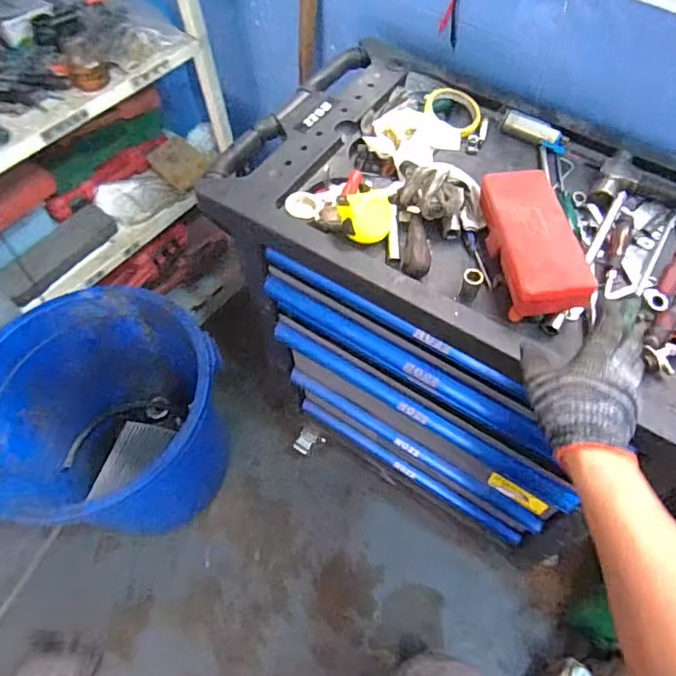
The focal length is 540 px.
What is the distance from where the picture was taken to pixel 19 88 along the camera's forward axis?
1.072 meters

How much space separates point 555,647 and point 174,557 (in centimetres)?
98.7

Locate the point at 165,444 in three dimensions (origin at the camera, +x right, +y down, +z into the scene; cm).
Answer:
(-47.9, 29.1, 160.1)

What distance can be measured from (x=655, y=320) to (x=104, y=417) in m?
1.351

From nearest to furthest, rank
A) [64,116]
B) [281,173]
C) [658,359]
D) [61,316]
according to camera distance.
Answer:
[658,359]
[281,173]
[64,116]
[61,316]

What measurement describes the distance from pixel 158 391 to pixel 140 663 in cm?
66.0

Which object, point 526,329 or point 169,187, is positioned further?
point 169,187

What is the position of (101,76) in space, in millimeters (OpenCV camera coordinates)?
(-476, -533, 1094)

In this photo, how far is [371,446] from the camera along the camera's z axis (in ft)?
4.276

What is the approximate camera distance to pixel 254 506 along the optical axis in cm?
153.5

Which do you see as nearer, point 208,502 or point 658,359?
point 658,359

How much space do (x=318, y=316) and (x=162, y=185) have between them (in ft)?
2.534

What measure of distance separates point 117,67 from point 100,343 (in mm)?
665

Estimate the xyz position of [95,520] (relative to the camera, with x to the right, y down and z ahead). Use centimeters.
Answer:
(-61.6, 46.1, 149.8)

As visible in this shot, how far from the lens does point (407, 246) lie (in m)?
0.712

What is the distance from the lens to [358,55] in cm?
96.5

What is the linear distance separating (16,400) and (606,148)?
130.0cm

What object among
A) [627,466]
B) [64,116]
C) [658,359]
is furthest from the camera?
[64,116]

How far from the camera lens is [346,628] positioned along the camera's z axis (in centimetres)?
139.5

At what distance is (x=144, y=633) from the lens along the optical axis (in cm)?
145.6

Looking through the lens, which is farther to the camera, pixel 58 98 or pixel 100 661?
pixel 100 661

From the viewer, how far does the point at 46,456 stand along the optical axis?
1.394 m

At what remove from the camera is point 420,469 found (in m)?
1.246
